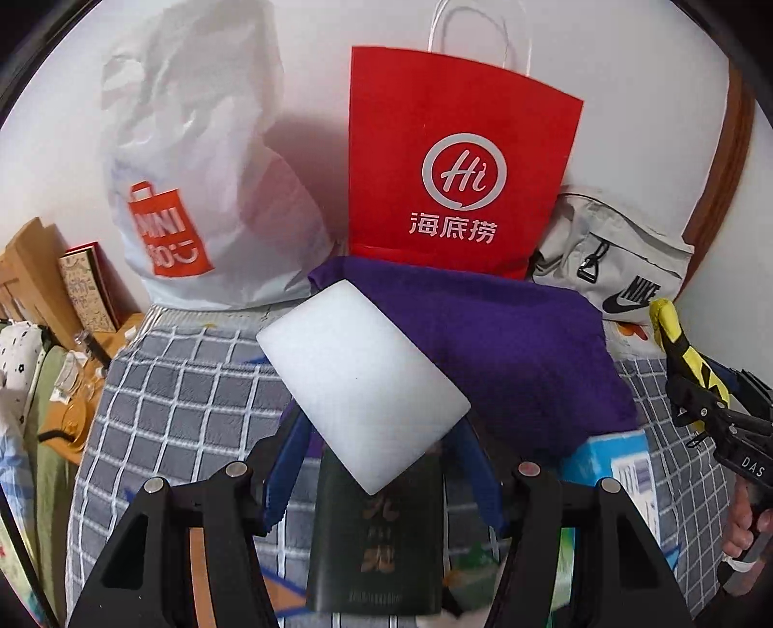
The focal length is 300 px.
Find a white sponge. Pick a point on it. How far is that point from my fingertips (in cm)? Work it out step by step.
Where the fingertips would meet: at (381, 413), depth ≈ 13.1 cm
White sponge: at (368, 391), depth ≈ 10.3 cm
Ahead = object depth − fingertip depth = 10.3 − 13.1 = -2.8 cm
Right of the fingertips ≈ -0.4 cm
Down from the fingertips ≈ -1.5 cm
Total distance = √(ahead² + right² + down²) = √((-2.8)² + (-0.4)² + (-1.5)²) = 3.2 cm
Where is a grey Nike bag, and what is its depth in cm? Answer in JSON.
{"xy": [599, 249], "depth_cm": 30.4}
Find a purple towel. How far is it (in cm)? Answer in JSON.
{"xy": [524, 349], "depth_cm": 31.2}
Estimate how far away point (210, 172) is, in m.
0.168
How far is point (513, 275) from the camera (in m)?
0.347
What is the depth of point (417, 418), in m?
0.100
